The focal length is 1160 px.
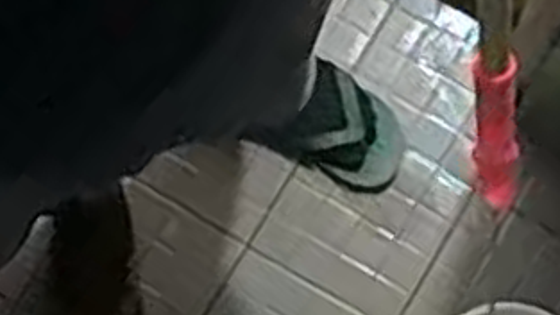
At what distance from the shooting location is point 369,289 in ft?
4.445

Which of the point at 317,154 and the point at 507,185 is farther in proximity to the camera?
the point at 317,154

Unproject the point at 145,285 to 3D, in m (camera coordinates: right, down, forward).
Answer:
(-0.156, 0.149, 1.353)

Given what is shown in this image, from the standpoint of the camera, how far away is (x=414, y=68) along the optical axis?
1419 mm

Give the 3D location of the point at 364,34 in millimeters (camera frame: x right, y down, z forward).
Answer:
(104, -152, 1435)

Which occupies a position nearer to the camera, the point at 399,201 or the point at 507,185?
the point at 507,185

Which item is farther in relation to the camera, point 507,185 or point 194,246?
point 194,246

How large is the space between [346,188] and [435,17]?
0.800 ft

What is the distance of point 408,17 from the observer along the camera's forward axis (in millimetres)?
1430

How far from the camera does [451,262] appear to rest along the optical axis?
1358mm

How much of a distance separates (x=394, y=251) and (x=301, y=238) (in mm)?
111

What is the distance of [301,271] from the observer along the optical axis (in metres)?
1.360

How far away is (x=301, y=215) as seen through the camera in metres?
1.370

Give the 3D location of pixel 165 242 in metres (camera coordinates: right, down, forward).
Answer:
(-0.134, 0.100, 1.366)

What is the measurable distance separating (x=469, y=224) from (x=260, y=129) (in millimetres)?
274

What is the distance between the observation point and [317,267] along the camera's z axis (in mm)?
1362

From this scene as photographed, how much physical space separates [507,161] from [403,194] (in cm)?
47.6

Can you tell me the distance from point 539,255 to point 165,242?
438mm

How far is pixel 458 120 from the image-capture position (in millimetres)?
1394

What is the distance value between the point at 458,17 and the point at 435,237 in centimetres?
27.5

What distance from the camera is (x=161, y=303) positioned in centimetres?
135.5
